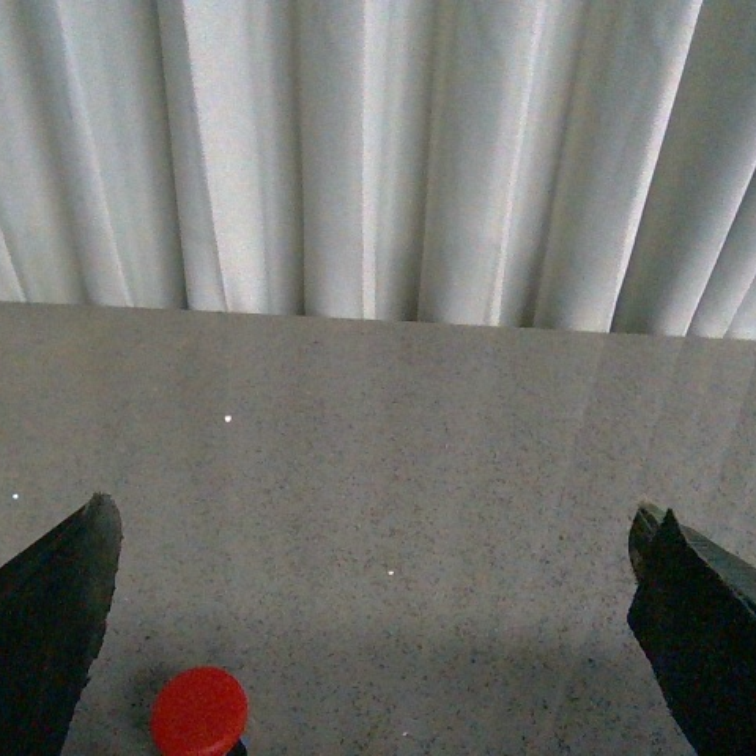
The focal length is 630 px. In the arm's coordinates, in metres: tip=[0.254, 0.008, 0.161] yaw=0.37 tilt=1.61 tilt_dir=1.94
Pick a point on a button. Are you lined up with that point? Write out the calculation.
Button: at (200, 714)
Going straight down, the gripper lands: below the image
Offset right in the image ≈ -0.049 m
Offset up in the image ≈ 0.074 m
Image right, in the arm's axes = (cos(yaw), sin(yaw)) = (cos(0.37), sin(0.37)) = (0.932, 0.362)
Image up, in the arm's axes = (-sin(yaw), cos(yaw)) = (-0.362, 0.932)
Move = offset right * image right + offset up * image up = -0.049 * (0.932, 0.362) + 0.074 * (-0.362, 0.932) = (-0.072, 0.051) m
Target = tip + move = (0.254, 0.008) + (-0.072, 0.051) = (0.182, 0.059) m
Distance to move = sqrt((-0.072)^2 + 0.051^2) = 0.088 m
Lined up (within 0.02 m)? 0.088 >= 0.02, so no
